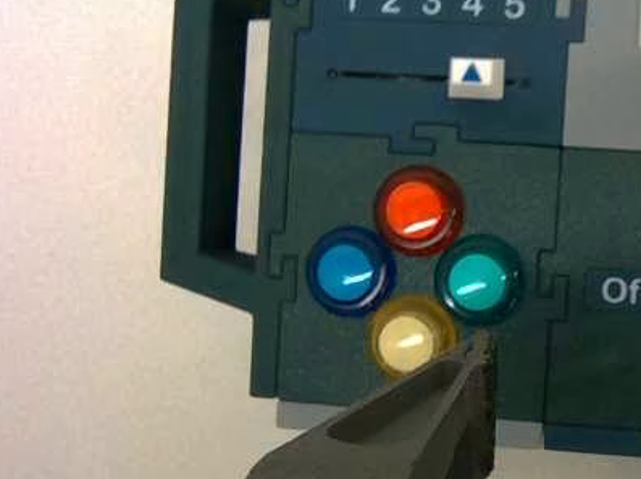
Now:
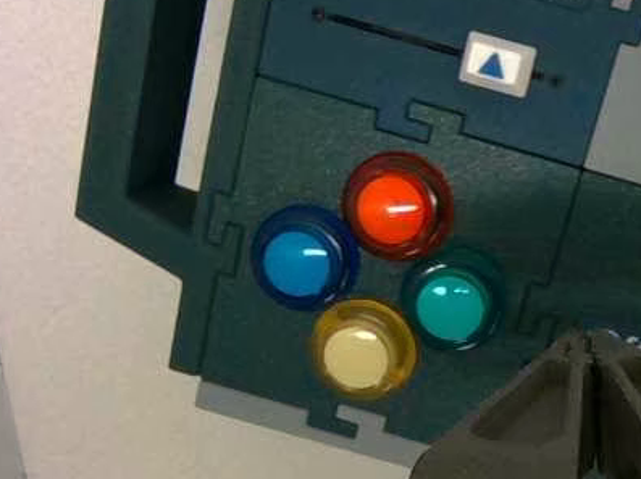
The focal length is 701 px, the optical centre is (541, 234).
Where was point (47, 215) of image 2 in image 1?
out of view
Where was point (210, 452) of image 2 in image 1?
out of view
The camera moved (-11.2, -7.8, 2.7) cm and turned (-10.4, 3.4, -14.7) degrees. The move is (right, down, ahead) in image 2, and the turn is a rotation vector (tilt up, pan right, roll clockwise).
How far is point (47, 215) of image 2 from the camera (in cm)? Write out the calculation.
Match in image 1: out of view, so can't triangulate
Depth ≈ 30.8 cm
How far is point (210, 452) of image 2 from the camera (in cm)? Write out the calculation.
Match in image 1: out of view, so can't triangulate
Depth ≈ 33.1 cm
